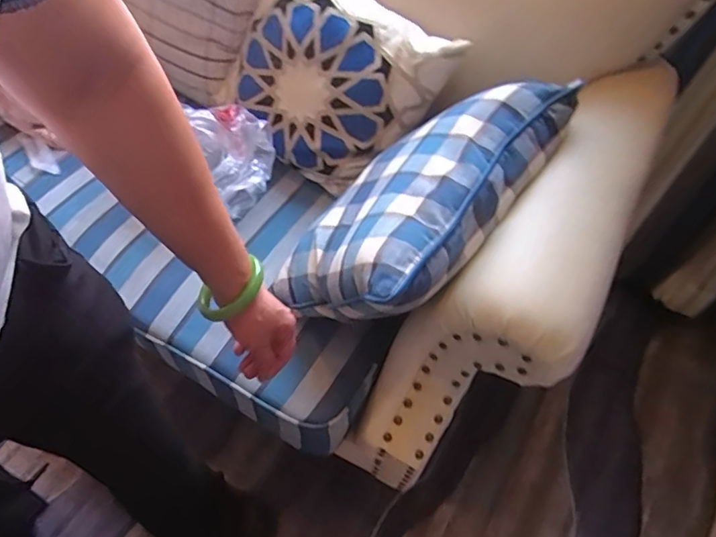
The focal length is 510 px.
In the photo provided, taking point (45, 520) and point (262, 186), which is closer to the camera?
point (262, 186)

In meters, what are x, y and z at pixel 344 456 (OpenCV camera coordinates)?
(-0.028, 0.369, 0.986)

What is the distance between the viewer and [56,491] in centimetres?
100.6

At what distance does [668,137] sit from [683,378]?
54.4cm

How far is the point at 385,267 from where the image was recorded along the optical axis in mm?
590

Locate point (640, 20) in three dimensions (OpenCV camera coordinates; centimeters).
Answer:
(41.7, -36.6, 78.5)

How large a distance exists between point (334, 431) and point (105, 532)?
58.0cm

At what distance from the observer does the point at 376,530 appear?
100.3cm

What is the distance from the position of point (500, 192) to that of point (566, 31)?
305mm

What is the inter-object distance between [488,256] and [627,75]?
0.45m

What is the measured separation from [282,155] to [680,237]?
932mm

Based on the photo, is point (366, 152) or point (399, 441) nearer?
point (399, 441)

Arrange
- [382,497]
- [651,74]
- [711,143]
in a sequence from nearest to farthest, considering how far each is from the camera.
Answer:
[651,74] → [382,497] → [711,143]

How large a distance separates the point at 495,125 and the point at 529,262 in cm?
21.0

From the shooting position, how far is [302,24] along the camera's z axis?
0.88 meters

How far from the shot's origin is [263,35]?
930 millimetres

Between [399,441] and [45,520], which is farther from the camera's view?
[45,520]

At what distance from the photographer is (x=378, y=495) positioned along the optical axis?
40.05 inches

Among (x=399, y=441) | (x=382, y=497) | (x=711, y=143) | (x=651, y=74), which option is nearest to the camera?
(x=399, y=441)

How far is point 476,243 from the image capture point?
2.278 feet

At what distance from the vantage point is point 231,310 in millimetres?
483

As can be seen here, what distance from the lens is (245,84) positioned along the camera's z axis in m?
0.98

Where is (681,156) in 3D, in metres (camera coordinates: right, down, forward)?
(0.713, -0.245, 1.162)
